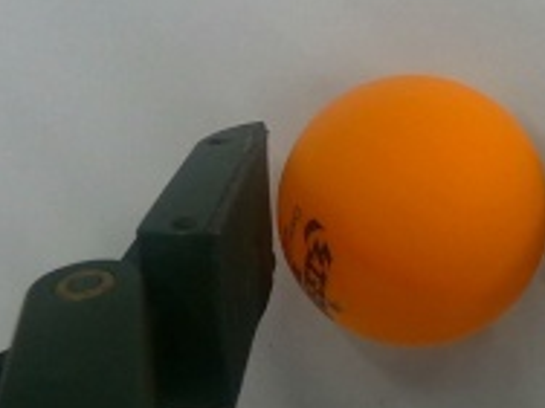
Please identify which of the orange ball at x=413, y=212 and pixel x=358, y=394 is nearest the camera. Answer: orange ball at x=413, y=212
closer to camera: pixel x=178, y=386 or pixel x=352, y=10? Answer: pixel x=178, y=386
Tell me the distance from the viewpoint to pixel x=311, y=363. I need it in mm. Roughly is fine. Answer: 119
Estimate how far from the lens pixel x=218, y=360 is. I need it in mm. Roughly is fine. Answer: 78
